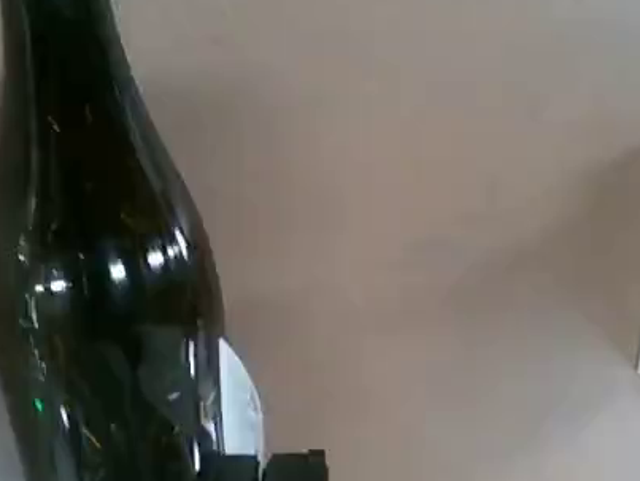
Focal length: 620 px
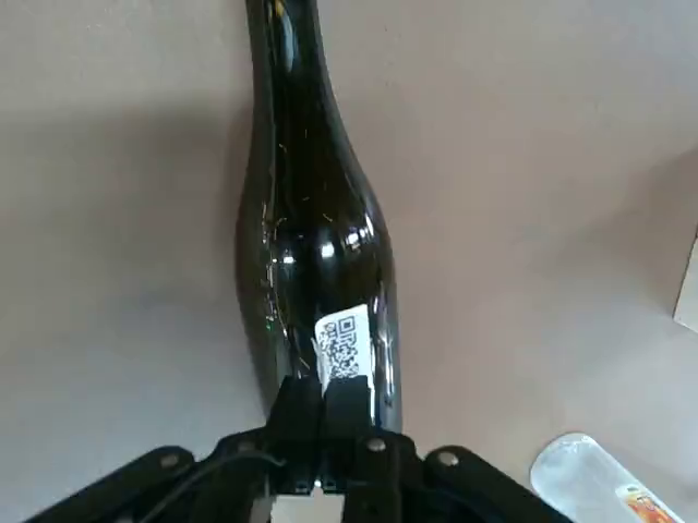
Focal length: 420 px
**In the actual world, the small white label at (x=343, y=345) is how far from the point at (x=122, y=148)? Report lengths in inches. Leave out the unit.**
5.8

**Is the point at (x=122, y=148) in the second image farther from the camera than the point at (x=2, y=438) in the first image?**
Nope

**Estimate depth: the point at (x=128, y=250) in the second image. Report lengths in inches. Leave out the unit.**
9.0

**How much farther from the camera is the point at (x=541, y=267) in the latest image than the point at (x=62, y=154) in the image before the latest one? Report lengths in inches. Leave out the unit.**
5.9

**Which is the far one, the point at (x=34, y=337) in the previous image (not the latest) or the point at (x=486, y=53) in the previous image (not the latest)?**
point at (x=486, y=53) in the previous image (not the latest)

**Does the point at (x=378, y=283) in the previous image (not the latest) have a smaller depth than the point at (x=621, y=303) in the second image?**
Yep

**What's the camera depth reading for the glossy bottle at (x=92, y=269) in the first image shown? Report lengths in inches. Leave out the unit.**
7.9

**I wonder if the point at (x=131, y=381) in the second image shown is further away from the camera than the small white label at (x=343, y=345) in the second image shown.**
Yep

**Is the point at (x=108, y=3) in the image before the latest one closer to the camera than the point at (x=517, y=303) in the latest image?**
Yep

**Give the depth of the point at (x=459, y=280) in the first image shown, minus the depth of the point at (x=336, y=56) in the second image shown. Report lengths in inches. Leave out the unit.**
5.5

